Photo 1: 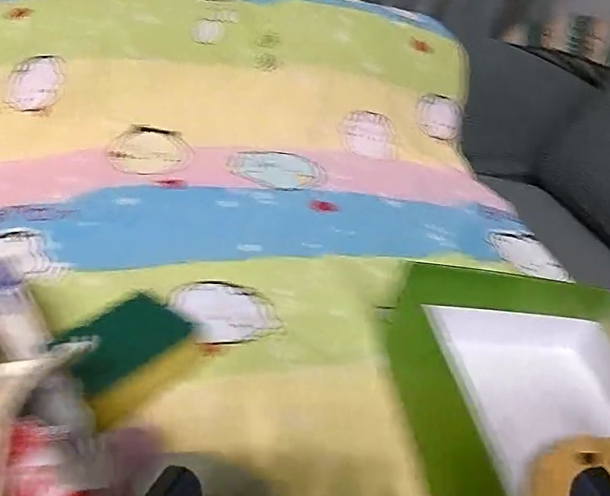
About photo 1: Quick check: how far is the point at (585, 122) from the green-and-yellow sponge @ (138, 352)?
81.9 centimeters.
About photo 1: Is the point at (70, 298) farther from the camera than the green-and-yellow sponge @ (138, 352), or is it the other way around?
The point at (70, 298).
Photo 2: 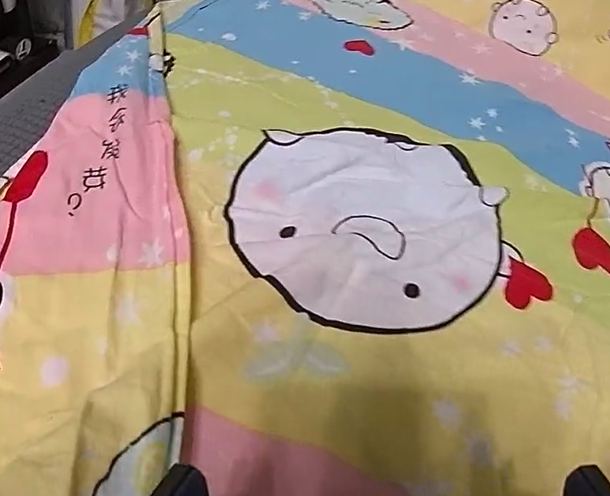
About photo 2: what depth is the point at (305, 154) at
26.6 centimeters.
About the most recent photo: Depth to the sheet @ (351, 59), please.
35.6 centimeters.
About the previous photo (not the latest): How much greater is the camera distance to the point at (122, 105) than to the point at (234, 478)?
34.9 centimeters.
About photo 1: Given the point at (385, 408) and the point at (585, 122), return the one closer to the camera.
The point at (385, 408).
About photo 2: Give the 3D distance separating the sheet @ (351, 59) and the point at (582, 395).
28.8 centimeters.
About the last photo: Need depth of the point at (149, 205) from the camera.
21.7 centimeters.
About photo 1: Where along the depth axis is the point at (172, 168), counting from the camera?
51.9 centimeters.
